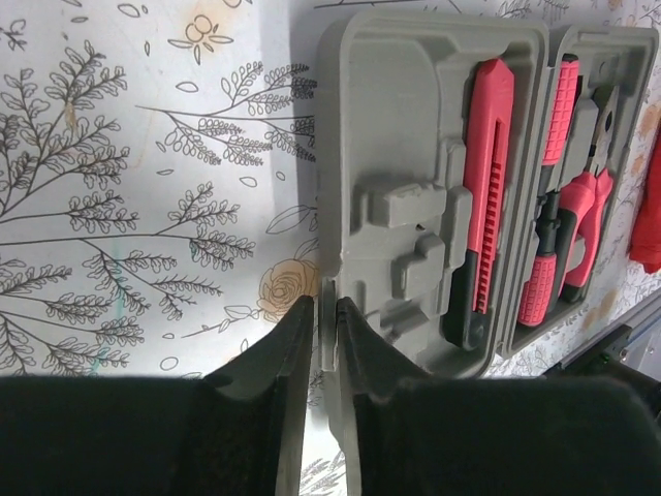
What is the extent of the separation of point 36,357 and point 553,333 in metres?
0.397

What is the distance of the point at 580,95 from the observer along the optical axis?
0.238 m

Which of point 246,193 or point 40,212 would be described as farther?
point 246,193

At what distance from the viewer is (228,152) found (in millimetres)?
138

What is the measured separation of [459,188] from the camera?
19.8 centimetres

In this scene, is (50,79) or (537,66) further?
(537,66)

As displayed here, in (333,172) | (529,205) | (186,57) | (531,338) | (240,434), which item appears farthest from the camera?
(531,338)

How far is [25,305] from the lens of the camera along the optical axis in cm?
11.7

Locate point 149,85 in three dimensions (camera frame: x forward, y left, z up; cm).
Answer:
(11.7, 5.4, 4.9)

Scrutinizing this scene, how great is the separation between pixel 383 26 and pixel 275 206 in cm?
7.3

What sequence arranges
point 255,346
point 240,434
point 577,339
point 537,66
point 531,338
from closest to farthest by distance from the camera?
point 240,434, point 255,346, point 537,66, point 531,338, point 577,339

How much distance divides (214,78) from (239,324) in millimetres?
93

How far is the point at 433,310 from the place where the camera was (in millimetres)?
230

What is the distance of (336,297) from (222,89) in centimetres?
8.6

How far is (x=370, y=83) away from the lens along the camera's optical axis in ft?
0.515

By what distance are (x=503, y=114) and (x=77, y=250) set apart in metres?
0.186

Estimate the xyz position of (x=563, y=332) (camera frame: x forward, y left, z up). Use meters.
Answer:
(0.393, -0.228, -0.078)

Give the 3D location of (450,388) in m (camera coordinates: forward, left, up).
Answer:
(0.033, -0.010, -0.011)

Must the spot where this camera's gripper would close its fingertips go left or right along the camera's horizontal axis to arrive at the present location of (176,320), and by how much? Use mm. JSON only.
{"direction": "left", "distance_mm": 54}

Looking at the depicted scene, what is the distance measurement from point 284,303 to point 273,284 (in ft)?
0.038

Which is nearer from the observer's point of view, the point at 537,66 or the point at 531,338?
the point at 537,66

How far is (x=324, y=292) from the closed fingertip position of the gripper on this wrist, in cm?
1.6

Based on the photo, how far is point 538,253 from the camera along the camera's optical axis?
26.0cm

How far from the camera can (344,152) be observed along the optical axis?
13.8 centimetres

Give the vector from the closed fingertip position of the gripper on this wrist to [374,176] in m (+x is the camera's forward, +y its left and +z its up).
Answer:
(0.024, -0.022, 0.052)

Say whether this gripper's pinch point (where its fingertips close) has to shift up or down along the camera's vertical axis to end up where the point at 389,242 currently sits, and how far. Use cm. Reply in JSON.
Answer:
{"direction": "up", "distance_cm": 2.3}

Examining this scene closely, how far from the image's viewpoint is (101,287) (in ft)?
0.419
